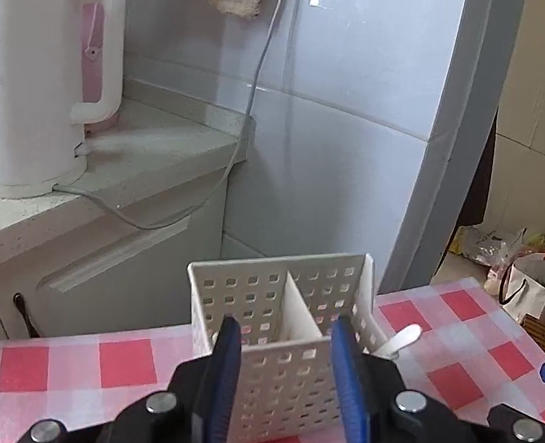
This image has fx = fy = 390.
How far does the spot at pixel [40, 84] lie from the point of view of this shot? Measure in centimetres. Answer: roughly 36 cm
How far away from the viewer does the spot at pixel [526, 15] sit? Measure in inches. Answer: roughly 61 in
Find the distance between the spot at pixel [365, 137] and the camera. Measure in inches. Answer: roughly 21 in
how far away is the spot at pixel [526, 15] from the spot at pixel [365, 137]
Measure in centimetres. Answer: roughly 188 cm
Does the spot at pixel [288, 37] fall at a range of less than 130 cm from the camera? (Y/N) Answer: Y
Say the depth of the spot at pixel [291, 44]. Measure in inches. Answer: roughly 21 in
